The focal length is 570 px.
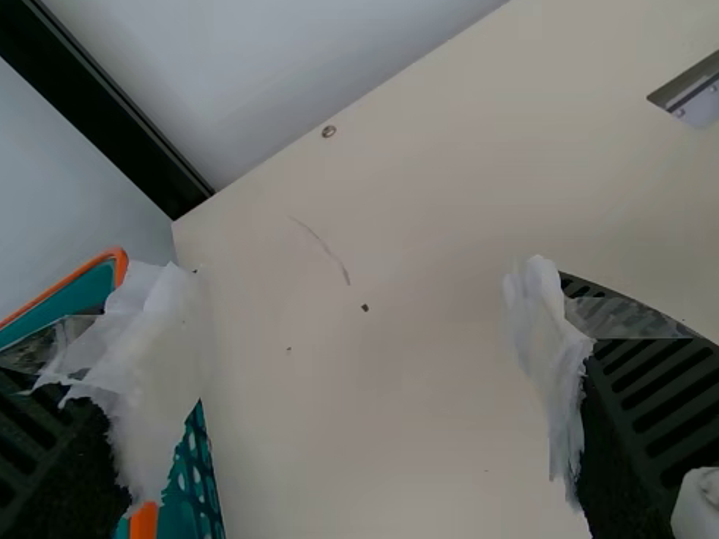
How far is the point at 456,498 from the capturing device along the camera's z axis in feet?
0.91

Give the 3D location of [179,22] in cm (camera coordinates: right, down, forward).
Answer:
(-15.2, -20.9, 50.1)

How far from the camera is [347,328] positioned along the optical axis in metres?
0.37

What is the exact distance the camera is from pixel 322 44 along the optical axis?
54.5 centimetres

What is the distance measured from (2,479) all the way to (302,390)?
28.7 centimetres

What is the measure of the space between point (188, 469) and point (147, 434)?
257 mm

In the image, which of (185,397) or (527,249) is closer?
(185,397)

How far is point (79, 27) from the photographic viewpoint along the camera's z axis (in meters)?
0.48

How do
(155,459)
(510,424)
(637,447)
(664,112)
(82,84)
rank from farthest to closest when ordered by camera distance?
(82,84)
(664,112)
(510,424)
(155,459)
(637,447)

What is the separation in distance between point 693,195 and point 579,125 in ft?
0.33

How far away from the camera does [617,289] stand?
0.30 m

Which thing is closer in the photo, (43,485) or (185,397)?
(43,485)

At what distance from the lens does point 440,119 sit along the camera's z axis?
46.0 cm

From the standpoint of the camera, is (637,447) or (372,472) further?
(372,472)

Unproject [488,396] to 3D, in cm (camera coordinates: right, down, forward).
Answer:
(6.9, 6.8, 30.1)

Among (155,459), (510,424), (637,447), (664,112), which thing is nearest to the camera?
(637,447)

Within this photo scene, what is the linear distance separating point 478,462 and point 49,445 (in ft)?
0.77

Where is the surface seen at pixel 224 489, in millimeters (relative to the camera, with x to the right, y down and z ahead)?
(-80, 132, 343)

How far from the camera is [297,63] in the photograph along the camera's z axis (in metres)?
0.55

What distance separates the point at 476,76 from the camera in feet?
1.55

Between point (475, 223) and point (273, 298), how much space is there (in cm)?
15.5

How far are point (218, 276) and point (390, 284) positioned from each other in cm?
15.9

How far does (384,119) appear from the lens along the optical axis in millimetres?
494
